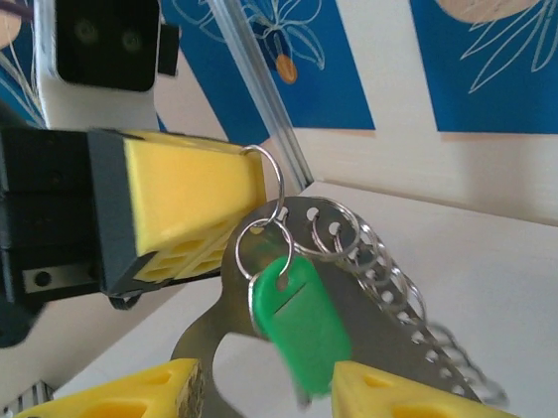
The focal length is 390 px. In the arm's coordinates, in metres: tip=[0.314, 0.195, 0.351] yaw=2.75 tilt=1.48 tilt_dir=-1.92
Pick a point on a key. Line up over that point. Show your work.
Key: at (299, 322)
Going straight down, the gripper lands: below the picture
Gap right in the picture ≈ 0.009 m
Gap up in the picture ≈ 0.018 m
Picture right, in the arm's axes = (cos(yaw), sin(yaw)) = (cos(2.75), sin(2.75)) = (-0.924, 0.382)
Picture up, in the arm's axes = (-sin(yaw), cos(yaw)) = (-0.382, -0.924)
Move = gap right × picture right + gap up × picture up = 0.009 × (-0.924, 0.382) + 0.018 × (-0.382, -0.924) = (-0.015, -0.013) m
Goal = tip + move = (0.314, 0.195) + (-0.015, -0.013) = (0.299, 0.182) m
Length of the move = √((-0.015)² + (-0.013)²) = 0.01985 m
Lined up already (within 0.02 m)? 0.01985 < 0.02, so yes
